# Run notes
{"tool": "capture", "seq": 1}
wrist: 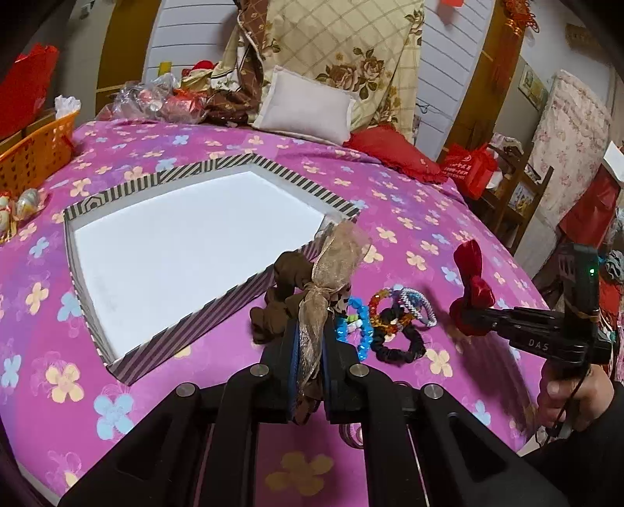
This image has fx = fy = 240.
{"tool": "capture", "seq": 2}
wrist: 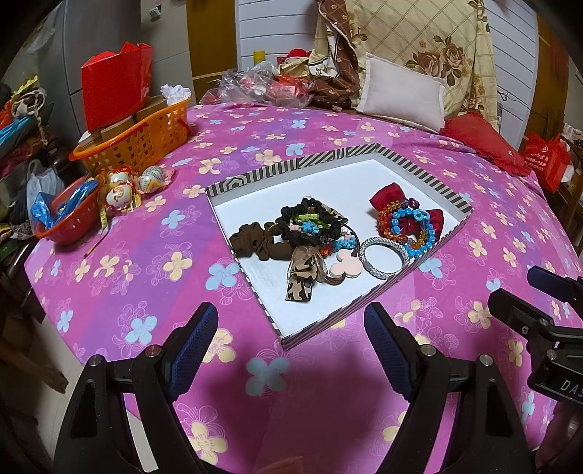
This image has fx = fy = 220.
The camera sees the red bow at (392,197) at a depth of 267 mm.
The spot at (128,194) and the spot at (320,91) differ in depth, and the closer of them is the spot at (128,194).
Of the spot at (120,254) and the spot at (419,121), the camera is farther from the spot at (419,121).
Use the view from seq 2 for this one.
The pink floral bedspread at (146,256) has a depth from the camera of 251 mm.
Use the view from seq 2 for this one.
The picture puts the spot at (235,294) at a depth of 218 mm.
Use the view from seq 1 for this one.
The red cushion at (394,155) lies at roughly 784 mm from the camera.
